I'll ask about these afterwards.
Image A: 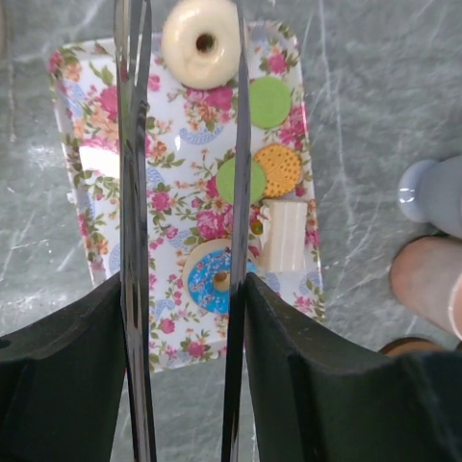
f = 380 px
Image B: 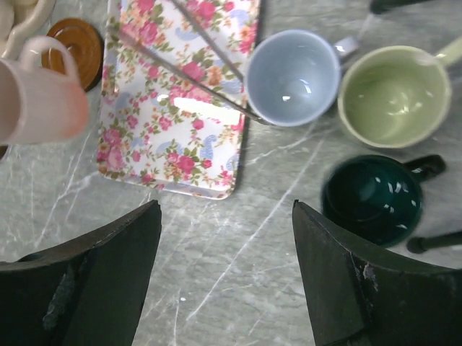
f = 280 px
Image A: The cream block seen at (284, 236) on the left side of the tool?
no
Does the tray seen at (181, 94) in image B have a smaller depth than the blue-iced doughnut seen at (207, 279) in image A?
no
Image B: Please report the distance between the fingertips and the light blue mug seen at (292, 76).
22.6 cm
